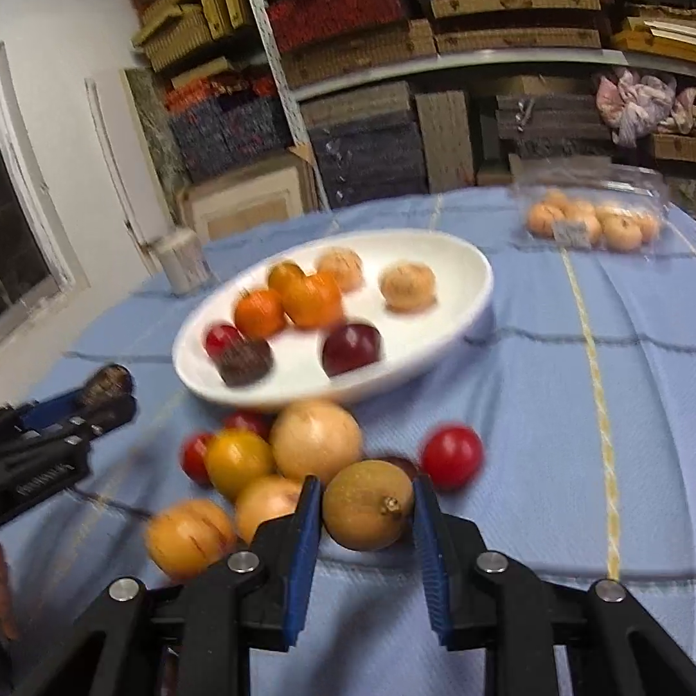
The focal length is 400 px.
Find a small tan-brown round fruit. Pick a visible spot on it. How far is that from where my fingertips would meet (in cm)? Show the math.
Where the fingertips would meet: pixel (368, 499), depth ≈ 12.9 cm
Small tan-brown round fruit: pixel (367, 504), depth ≈ 12.2 cm
Forward = object depth - fingertip depth = 12.2 - 12.9 = -0.7 cm
Right of the fingertips ≈ 0.0 cm
Down from the fingertips ≈ 0.0 cm
Total distance = √(forward² + right² + down²) = √((-0.7)² + 0.0² + 0.0²) = 0.7 cm
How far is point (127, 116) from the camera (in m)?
1.107
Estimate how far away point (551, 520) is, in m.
0.155
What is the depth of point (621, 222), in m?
0.315
